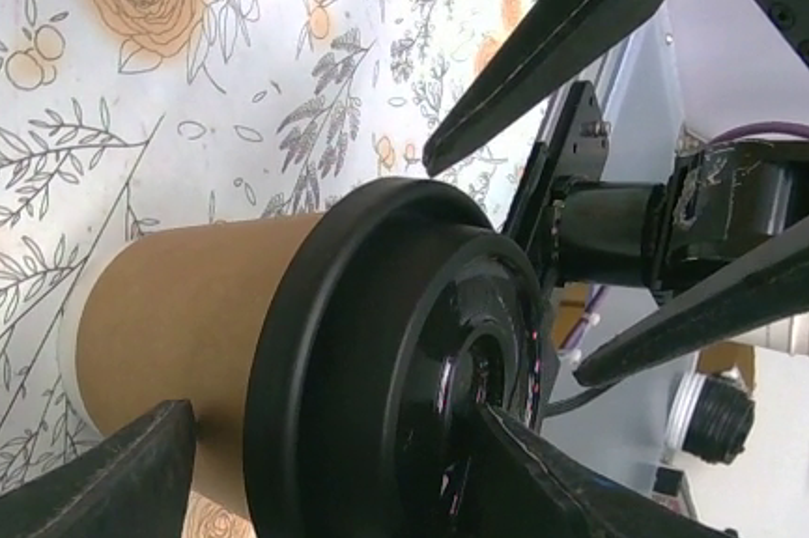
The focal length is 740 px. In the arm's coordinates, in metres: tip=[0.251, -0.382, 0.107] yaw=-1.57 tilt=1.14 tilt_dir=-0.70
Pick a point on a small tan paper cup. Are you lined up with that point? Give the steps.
Small tan paper cup: pixel (176, 342)
Spot straight below the gripper: (331, 420)
Error right in the picture ≈ -0.011 m
Error up in the picture ≈ 0.014 m
Picture right, in the arm's axes = (cos(yaw), sin(yaw)) = (cos(-1.57), sin(-1.57)) = (0.001, -1.000)
Picture up, in the arm's axes = (-sin(yaw), cos(yaw)) = (1.000, 0.001)
Move = error right × picture right + error up × picture up = -0.011 × (0.001, -1.000) + 0.014 × (1.000, 0.001) = (0.014, 0.011) m
New position = tip + move = (0.251, -0.382) + (0.014, 0.011) = (0.265, -0.371) m
Length of the move = √(0.014² + 0.011²) = 0.018 m
Lined up (within 0.02 m)? 0.018 < 0.02, so yes
